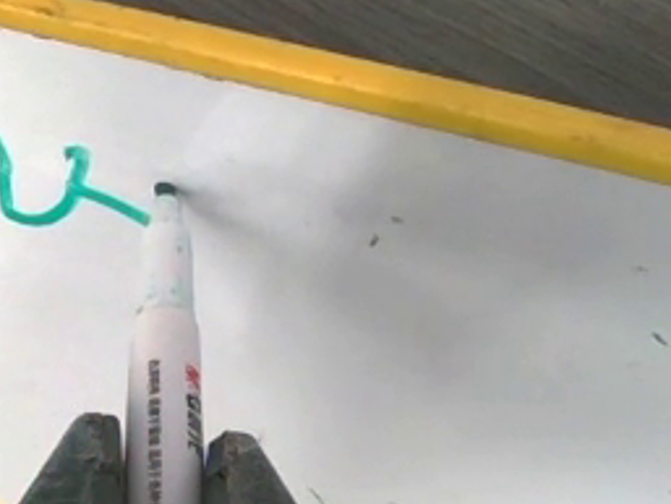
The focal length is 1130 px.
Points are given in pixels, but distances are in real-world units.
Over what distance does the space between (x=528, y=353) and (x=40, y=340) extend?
0.348 ft

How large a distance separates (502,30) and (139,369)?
0.692 feet

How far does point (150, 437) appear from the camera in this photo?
13.2cm

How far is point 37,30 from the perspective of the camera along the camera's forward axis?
16.4cm

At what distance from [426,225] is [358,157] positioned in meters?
0.016

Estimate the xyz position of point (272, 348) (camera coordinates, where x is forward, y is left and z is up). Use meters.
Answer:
(0.211, 0.012, -0.018)

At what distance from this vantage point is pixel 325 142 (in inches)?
6.55

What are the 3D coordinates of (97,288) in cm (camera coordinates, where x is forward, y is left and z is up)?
(21.4, 4.6, -0.7)

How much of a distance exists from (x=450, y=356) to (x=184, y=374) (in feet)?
0.223

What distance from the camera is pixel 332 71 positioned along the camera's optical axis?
158 millimetres

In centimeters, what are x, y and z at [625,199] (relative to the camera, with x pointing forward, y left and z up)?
(15.5, -3.7, 0.7)

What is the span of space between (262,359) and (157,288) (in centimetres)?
5.9

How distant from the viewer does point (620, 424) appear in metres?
0.197

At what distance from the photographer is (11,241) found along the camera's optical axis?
21.1cm

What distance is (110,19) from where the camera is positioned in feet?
0.533

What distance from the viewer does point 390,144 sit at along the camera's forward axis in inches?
6.41

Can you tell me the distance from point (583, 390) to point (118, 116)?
0.290 ft

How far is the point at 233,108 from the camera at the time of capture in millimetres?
167
